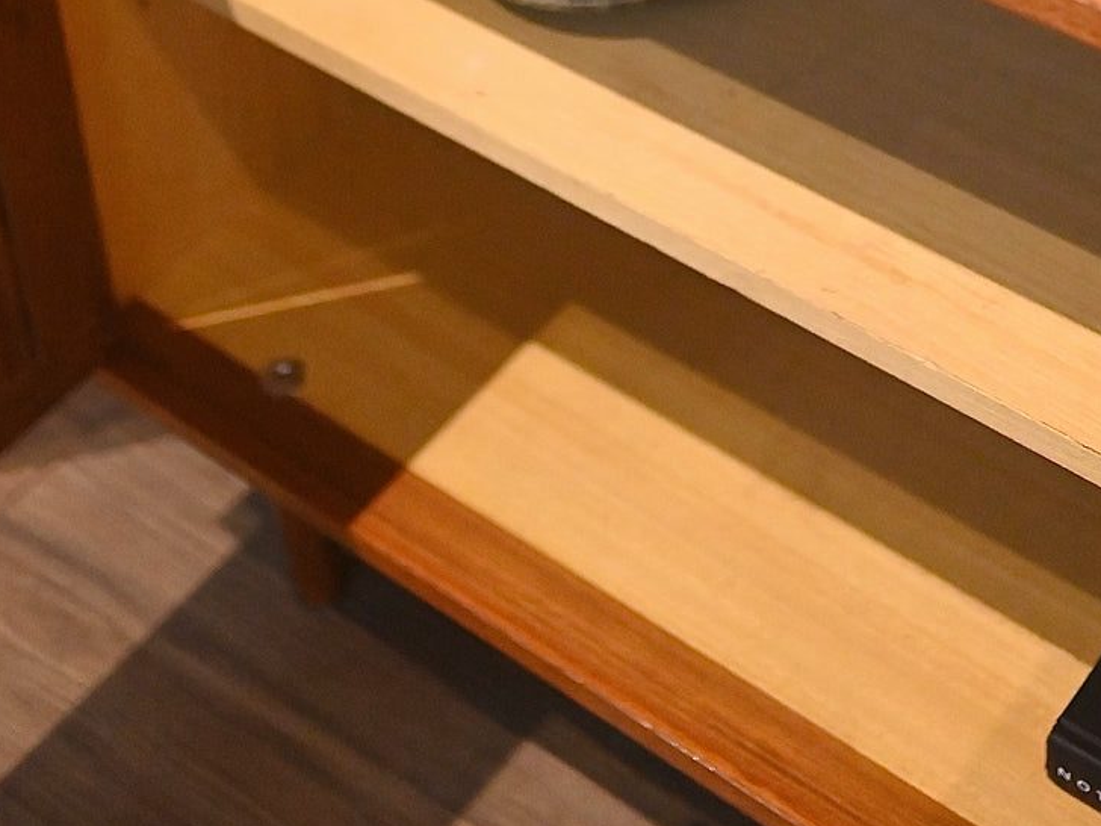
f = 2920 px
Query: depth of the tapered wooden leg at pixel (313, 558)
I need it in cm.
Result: Approx. 147 centimeters.
